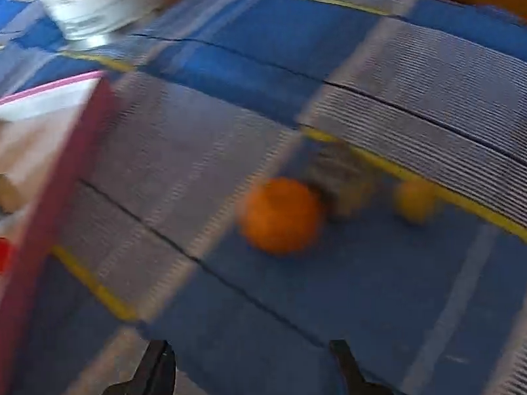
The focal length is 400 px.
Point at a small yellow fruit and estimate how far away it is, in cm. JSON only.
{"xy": [413, 196], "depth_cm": 19.3}
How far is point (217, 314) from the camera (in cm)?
20.4
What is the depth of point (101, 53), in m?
0.37
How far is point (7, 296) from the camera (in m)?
0.21
